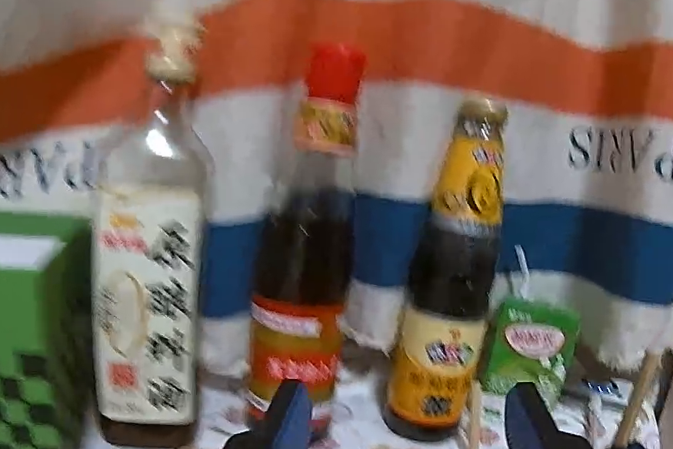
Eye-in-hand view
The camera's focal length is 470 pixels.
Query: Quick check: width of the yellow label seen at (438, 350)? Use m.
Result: Approx. 0.058 meters
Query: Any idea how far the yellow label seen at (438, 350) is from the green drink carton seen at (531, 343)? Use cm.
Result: Approx. 9.0 centimeters
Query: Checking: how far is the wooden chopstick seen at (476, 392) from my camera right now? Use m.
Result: Approx. 0.332 meters
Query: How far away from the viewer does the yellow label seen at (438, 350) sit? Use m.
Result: Approx. 0.318 meters
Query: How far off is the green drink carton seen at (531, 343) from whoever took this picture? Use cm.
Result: Approx. 36.3 centimeters
